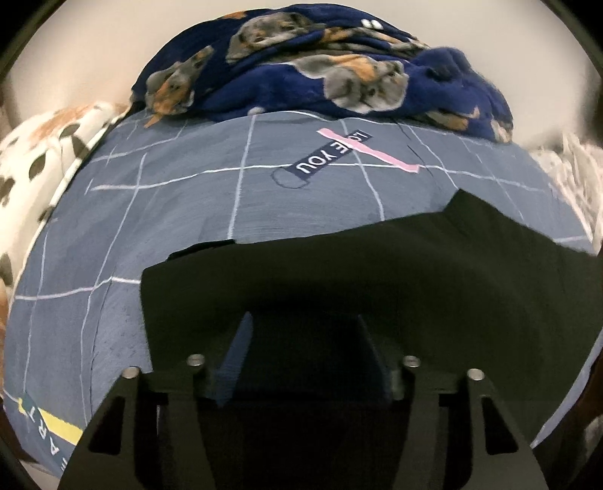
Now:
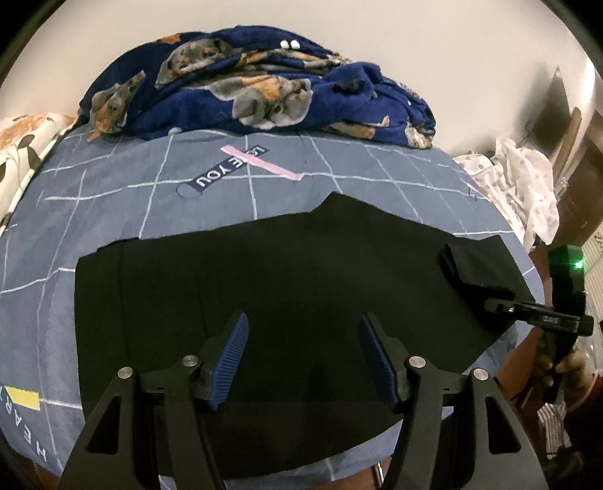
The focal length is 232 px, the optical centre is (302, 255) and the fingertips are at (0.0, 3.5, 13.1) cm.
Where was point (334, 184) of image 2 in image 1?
[449, 179]
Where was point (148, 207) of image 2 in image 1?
[236, 196]
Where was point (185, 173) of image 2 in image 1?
[279, 157]
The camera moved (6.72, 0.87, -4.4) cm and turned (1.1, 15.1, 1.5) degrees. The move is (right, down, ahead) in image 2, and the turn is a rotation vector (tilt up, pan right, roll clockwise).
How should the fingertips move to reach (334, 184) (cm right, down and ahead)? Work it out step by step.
In image 1: (449, 179)
Lens distortion: too large to triangulate
Depth ≈ 32.1 cm
Right of the camera ≈ 4.7 cm
Down from the camera ≈ -10.2 cm
Offset = (right, down, depth) − fingertips = (4.7, -10.2, 32.1) − (0.0, 3.5, 13.1) = (4.7, -13.7, 19.0) cm
Between the fingers? no
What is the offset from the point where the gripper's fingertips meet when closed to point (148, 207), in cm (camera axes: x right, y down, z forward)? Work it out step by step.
In image 1: (236, 196)
Lens distortion: too large to triangulate
Depth ≈ 21.7 cm
Right of the camera ≈ -17.4 cm
Down from the camera ≈ -5.4 cm
Offset = (right, down, depth) − fingertips = (-17.4, -5.4, 21.7) − (0.0, 3.5, 13.1) = (-17.4, -8.9, 8.6) cm
Between the fingers? no
